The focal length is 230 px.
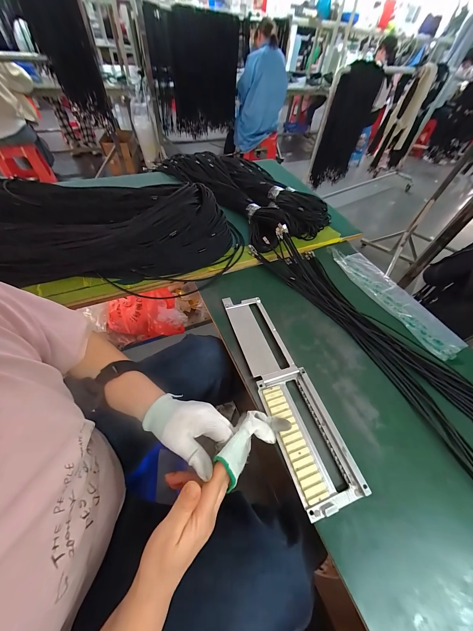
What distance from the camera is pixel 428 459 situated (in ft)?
1.22

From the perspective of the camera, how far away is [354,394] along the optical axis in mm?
426

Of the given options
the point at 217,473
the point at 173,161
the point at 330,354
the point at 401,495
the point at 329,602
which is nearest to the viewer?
the point at 217,473

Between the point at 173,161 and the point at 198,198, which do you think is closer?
the point at 198,198

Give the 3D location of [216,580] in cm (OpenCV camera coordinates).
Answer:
(-2.5, 33.9, 28.8)

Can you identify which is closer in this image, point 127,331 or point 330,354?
point 330,354

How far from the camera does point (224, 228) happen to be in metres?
0.59

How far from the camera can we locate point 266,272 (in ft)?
1.97

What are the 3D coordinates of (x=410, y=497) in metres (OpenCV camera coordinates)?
(0.268, 0.280, 0.347)

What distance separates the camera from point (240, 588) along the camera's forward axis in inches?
11.05

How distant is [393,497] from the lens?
0.35 m

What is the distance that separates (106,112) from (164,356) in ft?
7.36

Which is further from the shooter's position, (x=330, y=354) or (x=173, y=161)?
(x=173, y=161)

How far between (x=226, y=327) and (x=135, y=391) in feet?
0.73

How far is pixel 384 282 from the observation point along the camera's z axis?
23.77 inches

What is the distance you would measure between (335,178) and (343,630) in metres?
2.55

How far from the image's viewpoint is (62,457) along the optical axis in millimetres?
227

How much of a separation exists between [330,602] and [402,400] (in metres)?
0.58

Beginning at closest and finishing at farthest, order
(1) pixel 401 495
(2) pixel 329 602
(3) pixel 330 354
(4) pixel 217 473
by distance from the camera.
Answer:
(4) pixel 217 473 < (1) pixel 401 495 < (3) pixel 330 354 < (2) pixel 329 602

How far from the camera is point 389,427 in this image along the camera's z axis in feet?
1.30

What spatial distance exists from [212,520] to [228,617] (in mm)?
127

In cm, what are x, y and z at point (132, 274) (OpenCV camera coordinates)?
(-24.9, -9.7, 54.1)

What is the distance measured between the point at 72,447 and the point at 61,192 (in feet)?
2.36
